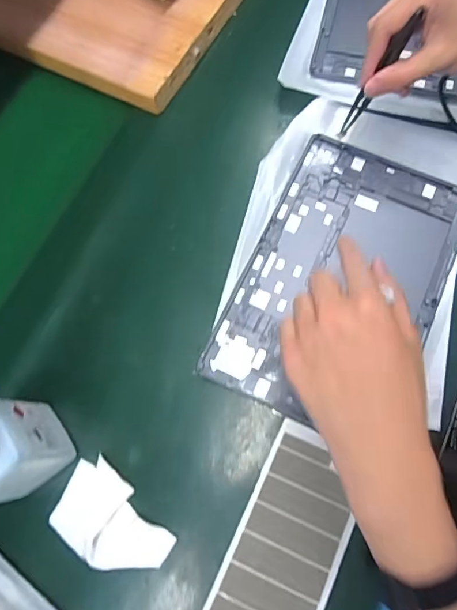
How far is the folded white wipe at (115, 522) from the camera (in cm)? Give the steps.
Edge pixels: (70, 476), (160, 567)
True size ≈ 9.5 cm
Apparent size = √((160 − 70)² + (567 − 476)²) = 128 px
Focal length ≈ 450 px
Distance = focal length × true size / apparent size = 450 × 9.5 / 128 = 33.4 cm
